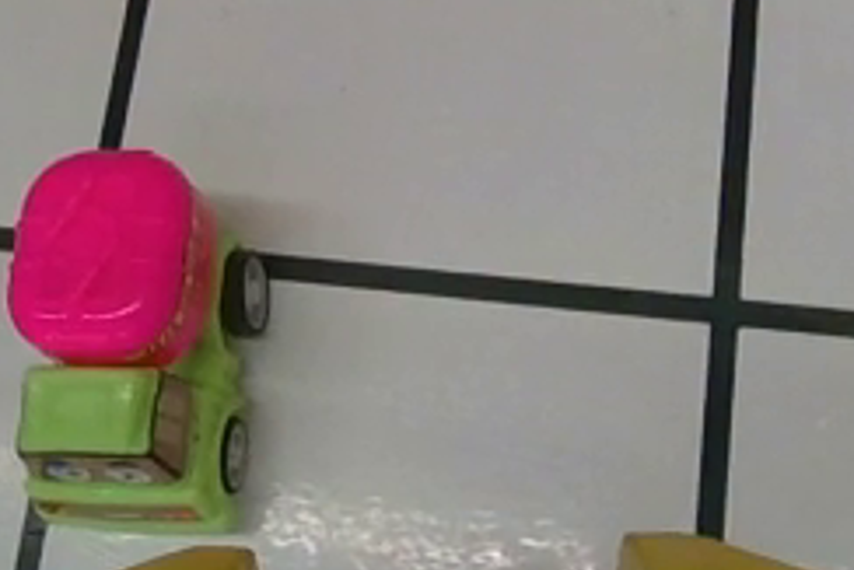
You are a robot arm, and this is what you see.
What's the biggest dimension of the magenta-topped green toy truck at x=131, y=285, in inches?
Around 2 in

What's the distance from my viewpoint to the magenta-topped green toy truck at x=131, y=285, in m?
Around 0.18 m

